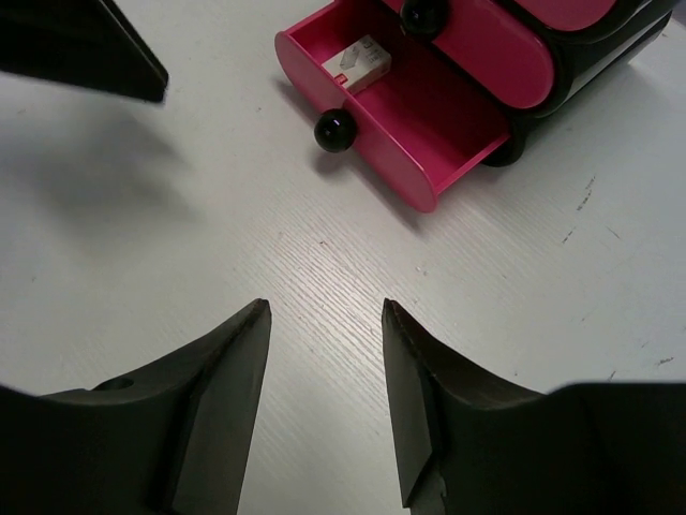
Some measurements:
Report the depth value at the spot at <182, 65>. 355 mm.
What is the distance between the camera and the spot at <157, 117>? 337 mm.
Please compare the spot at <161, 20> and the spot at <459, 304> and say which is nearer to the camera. The spot at <459, 304>.
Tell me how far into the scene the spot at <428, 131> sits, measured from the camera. 331 mm.
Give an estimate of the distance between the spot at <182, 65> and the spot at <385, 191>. 206 mm.
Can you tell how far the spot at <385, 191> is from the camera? 324 mm.
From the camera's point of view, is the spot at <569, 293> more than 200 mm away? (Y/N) Y.
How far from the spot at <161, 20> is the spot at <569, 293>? 410 mm.
